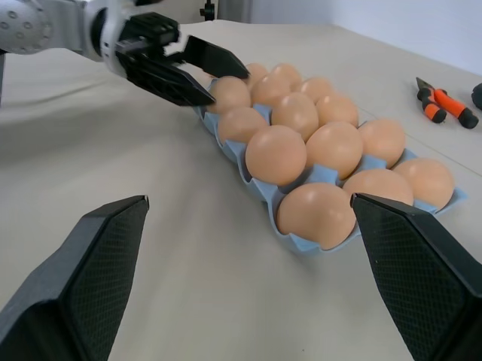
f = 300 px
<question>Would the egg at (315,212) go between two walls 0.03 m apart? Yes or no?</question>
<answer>No</answer>
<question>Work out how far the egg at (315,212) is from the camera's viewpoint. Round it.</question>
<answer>About 17 cm</answer>
